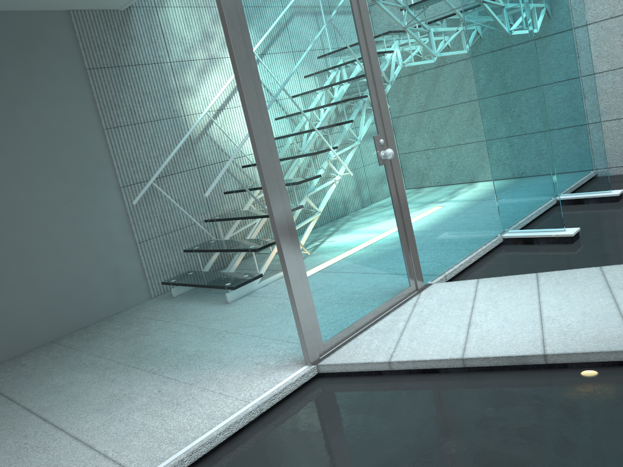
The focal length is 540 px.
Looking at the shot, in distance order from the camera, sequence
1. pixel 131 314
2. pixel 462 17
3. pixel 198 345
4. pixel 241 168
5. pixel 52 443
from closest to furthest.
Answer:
pixel 52 443 < pixel 198 345 < pixel 462 17 < pixel 131 314 < pixel 241 168

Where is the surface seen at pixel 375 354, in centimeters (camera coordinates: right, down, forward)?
(25, 55, 210)

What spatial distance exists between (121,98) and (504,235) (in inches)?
106

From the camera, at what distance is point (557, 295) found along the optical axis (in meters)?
2.26

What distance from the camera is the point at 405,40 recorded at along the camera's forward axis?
2737 mm

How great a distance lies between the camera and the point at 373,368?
204 centimetres

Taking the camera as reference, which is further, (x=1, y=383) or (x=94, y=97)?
(x=94, y=97)

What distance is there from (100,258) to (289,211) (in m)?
2.00

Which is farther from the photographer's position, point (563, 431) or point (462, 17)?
point (462, 17)

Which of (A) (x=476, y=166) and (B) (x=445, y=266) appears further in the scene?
(A) (x=476, y=166)

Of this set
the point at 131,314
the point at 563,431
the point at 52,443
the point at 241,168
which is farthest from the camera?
the point at 241,168

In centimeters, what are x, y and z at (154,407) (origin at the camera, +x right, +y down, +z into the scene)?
(-61, 75, 209)

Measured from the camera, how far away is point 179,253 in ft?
13.1

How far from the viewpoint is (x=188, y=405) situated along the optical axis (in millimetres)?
2038

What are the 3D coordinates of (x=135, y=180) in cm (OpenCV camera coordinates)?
(-123, -24, 377)

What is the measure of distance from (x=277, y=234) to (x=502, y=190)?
1.83m

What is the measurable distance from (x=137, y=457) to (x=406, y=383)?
948mm

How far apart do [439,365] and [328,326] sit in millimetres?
491

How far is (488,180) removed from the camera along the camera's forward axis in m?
3.30

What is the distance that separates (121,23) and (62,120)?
0.84 meters

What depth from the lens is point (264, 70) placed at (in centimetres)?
206

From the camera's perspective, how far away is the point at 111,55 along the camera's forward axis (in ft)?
12.1

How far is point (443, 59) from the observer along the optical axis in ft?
9.81
